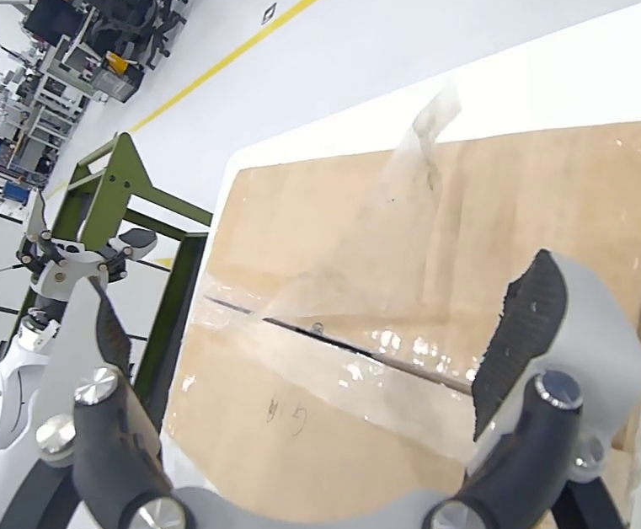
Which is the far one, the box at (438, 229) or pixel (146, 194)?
pixel (146, 194)

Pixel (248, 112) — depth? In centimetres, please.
224

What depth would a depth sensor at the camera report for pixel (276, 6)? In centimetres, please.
243

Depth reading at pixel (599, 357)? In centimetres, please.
8

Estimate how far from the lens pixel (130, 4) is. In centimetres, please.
363

